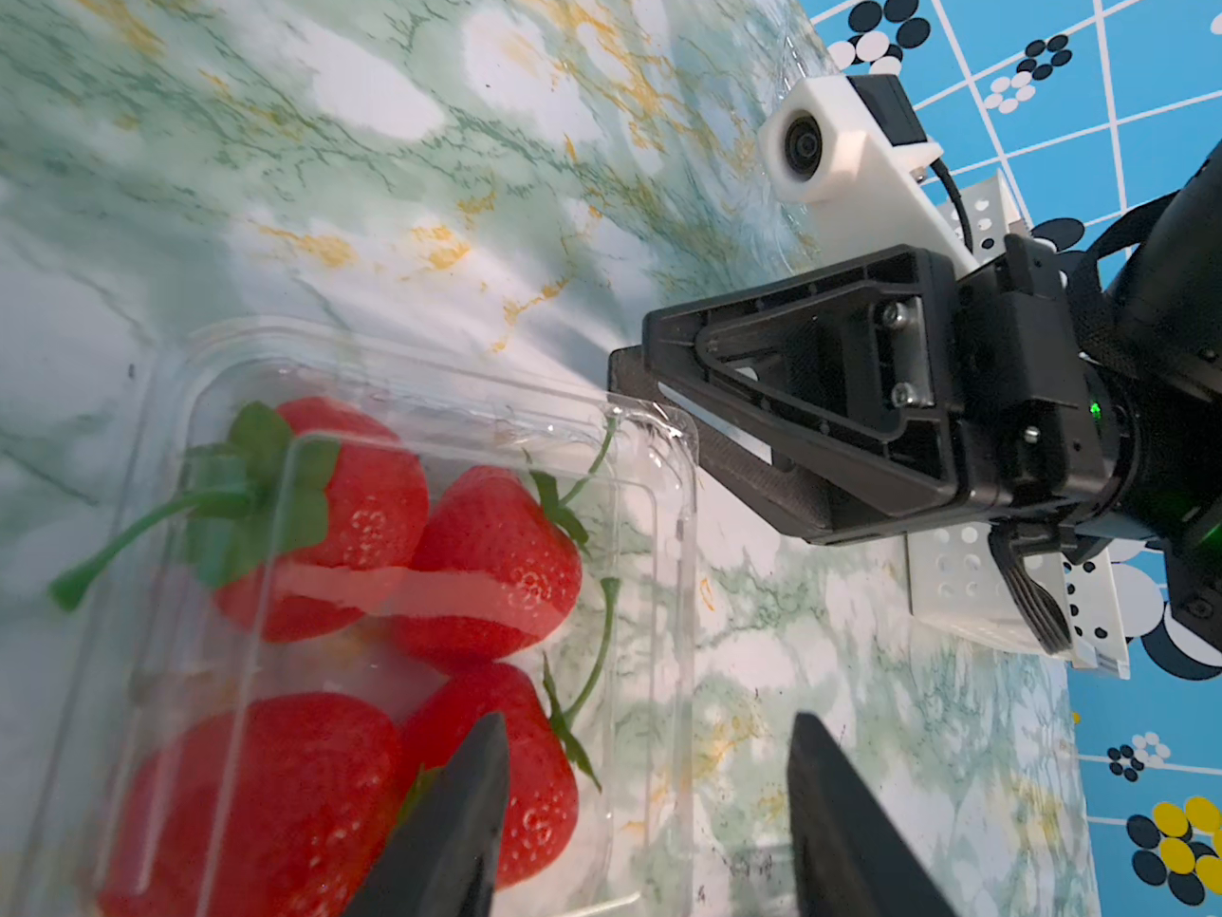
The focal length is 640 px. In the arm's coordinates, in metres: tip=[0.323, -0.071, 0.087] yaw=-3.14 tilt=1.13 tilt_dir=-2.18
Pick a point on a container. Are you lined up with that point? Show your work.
Container: pixel (172, 665)
Spot straight below the gripper: (425, 724)
Offset right in the image ≈ -0.041 m
Offset up in the image ≈ 0.011 m
Image right, in the arm's axes = (cos(yaw), sin(yaw)) = (cos(-3.14), sin(-3.14)) = (-1.000, -0.002)
Image up, in the arm's axes = (-sin(yaw), cos(yaw)) = (0.002, -1.000)
Move = offset right * image right + offset up * image up = -0.041 * (-1.000, -0.002) + 0.011 * (0.002, -1.000) = (0.041, -0.011) m
Goal = tip + move = (0.323, -0.071) + (0.041, -0.011) = (0.364, -0.082) m
Length of the move = sqrt(0.041^2 + (-0.011)^2) = 0.042 m
Lined up (within 0.02 m)? 0.042 >= 0.02, so no
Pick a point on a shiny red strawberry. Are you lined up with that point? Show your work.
Shiny red strawberry: pixel (494, 534)
Spot straight below the gripper: (425, 724)
Offset right in the image ≈ 0.004 m
Offset up in the image ≈ 0.035 m
Image right, in the arm's axes = (cos(yaw), sin(yaw)) = (cos(-3.14), sin(-3.14)) = (-1.000, -0.002)
Image up, in the arm's axes = (-sin(yaw), cos(yaw)) = (0.002, -1.000)
Move = offset right * image right + offset up * image up = 0.004 * (-1.000, -0.002) + 0.035 * (0.002, -1.000) = (-0.004, -0.035) m
Goal = tip + move = (0.323, -0.071) + (-0.004, -0.035) = (0.319, -0.106) m
Length of the move = sqrt((-0.004)^2 + (-0.035)^2) = 0.035 m
Lined up (within 0.02 m)? 0.035 >= 0.02, so no
